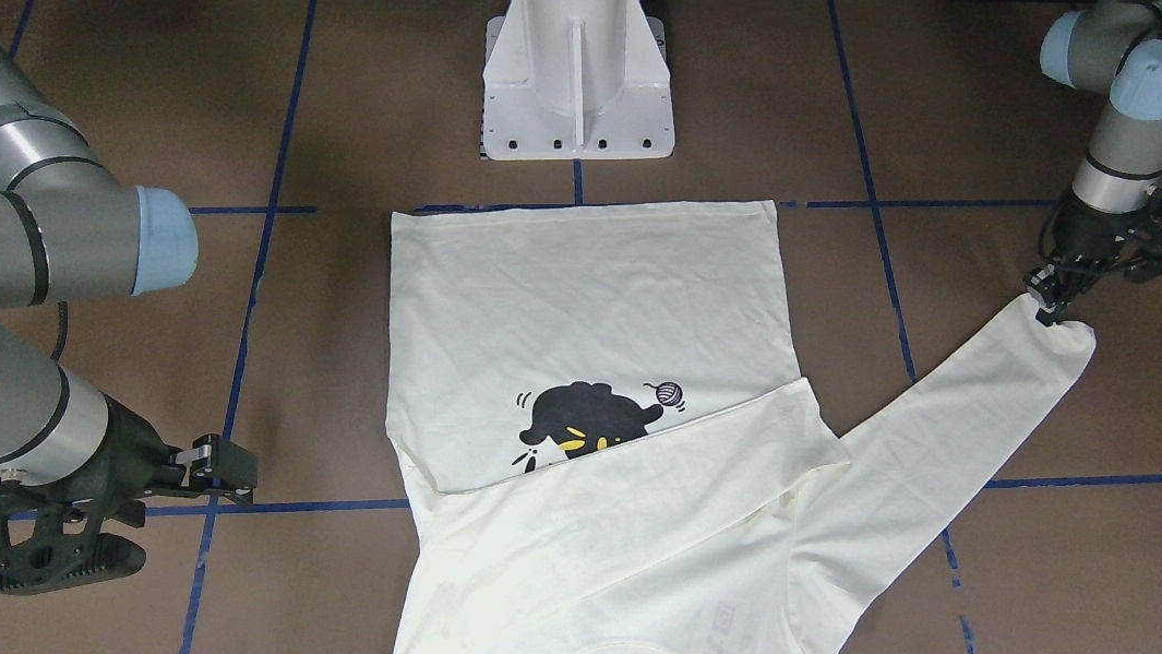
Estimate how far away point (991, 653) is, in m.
0.782
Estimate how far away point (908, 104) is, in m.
1.110
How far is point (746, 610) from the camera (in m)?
0.786
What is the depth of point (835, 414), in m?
0.889
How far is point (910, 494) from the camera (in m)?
0.850
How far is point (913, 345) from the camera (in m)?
0.931
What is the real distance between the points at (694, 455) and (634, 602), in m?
0.177
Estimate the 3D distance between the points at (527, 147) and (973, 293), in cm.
61.7
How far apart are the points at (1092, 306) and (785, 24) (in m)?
0.611
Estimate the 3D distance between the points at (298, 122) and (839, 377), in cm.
79.8
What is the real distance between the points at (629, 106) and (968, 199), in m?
0.486
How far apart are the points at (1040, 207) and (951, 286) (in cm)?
19.6
